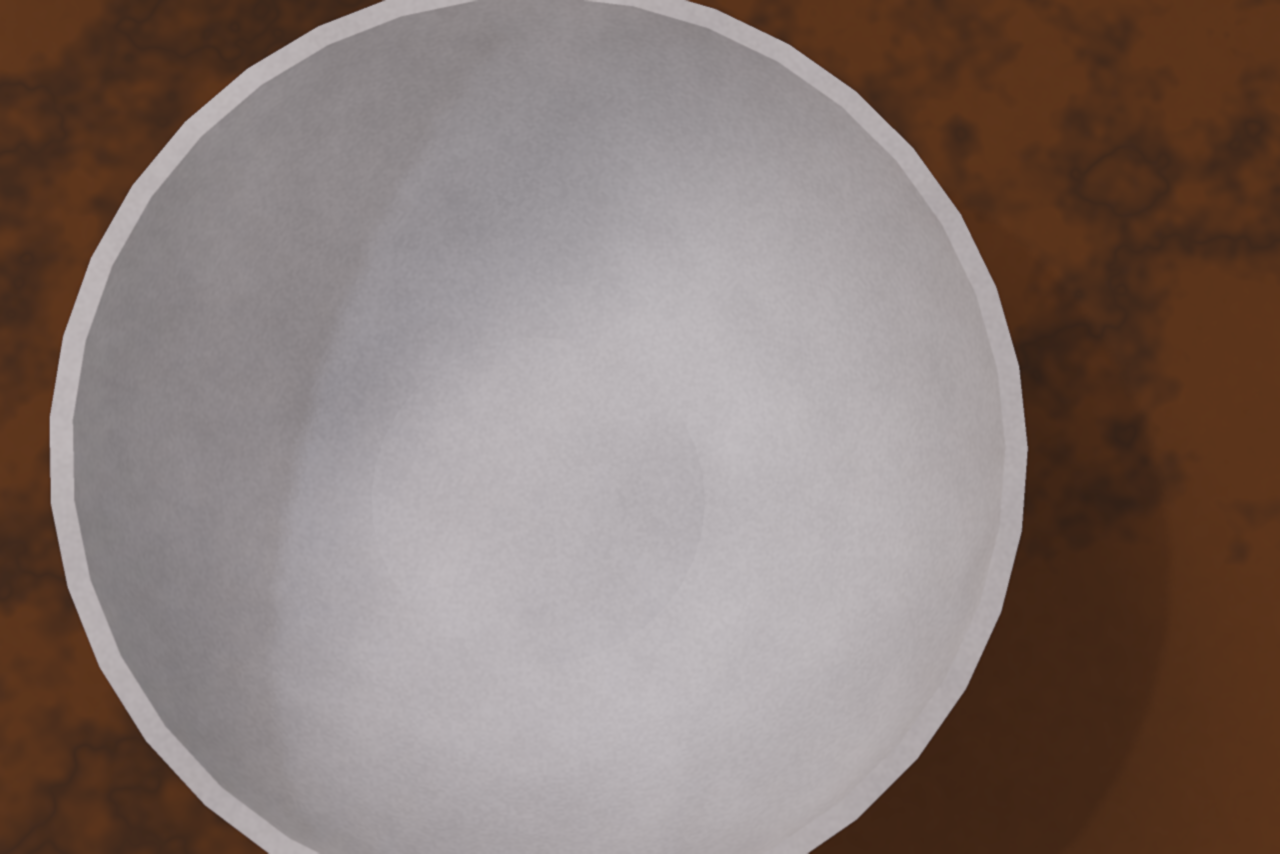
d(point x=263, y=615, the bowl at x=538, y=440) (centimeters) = 5
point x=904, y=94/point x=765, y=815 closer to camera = point x=765, y=815
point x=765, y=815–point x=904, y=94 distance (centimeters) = 13
